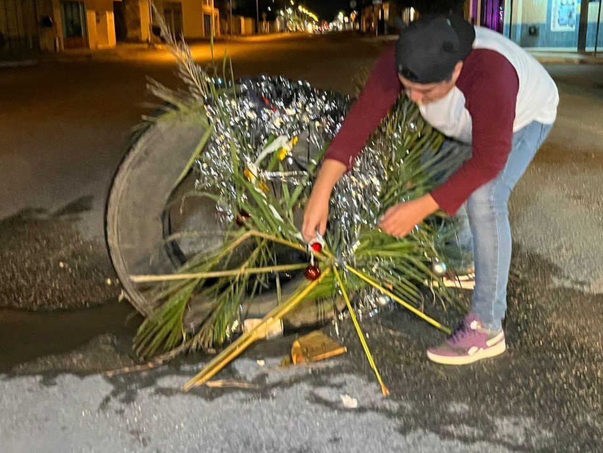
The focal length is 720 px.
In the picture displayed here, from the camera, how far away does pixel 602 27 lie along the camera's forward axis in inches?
925

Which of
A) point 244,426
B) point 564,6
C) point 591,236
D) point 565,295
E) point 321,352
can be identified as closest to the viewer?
point 244,426

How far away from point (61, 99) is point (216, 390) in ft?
33.6

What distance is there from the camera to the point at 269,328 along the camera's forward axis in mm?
3325

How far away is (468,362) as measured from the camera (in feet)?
9.92

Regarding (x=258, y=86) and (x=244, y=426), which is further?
(x=258, y=86)

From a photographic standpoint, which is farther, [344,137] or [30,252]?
[30,252]

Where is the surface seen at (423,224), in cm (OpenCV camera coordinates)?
(60, -1, 356)

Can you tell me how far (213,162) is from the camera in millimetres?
3451

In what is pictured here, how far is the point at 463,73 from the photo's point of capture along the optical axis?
2708mm

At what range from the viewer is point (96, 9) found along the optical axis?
3140 cm

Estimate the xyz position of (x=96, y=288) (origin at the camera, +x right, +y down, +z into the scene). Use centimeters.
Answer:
(-116, 35, 410)

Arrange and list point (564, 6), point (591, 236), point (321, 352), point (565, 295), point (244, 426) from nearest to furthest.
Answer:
point (244, 426) < point (321, 352) < point (565, 295) < point (591, 236) < point (564, 6)

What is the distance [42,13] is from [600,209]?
90.5 ft

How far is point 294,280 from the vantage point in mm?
3610

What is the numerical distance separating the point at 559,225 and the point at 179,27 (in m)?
46.2

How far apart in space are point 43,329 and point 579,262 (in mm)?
2958

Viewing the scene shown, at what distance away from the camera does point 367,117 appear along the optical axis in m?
2.97

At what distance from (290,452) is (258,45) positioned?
33.0 m

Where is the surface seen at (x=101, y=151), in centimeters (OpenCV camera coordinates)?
(-208, -78, 756)

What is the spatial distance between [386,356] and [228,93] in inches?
55.9

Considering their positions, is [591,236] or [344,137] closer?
[344,137]

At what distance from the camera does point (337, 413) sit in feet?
8.86
